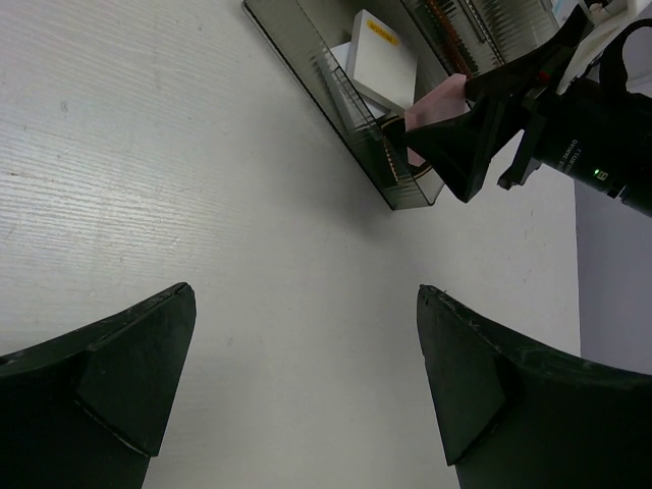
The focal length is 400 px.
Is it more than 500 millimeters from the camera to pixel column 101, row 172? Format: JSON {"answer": false}
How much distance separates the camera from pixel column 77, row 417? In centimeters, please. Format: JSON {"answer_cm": 7.9}
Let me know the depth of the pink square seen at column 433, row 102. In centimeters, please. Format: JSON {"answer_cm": 33.1}
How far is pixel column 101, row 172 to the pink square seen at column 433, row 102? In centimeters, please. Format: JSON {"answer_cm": 25.8}
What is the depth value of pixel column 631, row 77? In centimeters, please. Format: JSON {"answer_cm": 71.1}
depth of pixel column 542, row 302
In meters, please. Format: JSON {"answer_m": 0.605}
